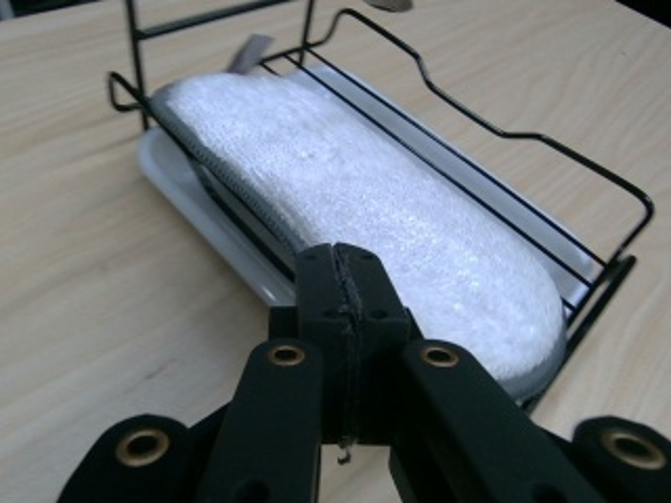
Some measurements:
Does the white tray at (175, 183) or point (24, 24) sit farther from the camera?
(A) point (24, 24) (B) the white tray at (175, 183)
(A)
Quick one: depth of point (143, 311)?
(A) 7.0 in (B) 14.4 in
(A)
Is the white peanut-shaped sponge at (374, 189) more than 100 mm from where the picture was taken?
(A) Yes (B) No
(A)
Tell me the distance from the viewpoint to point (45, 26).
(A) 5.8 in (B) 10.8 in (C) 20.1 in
(B)
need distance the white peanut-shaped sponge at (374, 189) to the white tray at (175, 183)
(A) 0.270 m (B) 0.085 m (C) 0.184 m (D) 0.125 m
(B)
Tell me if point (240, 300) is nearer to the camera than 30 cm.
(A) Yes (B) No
(A)
